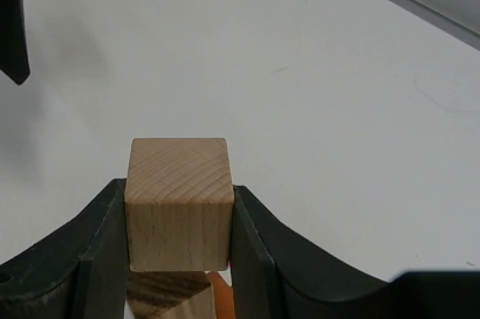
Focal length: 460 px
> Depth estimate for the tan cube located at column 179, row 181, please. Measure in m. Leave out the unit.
0.129
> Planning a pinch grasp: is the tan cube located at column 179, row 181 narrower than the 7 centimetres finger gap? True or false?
true
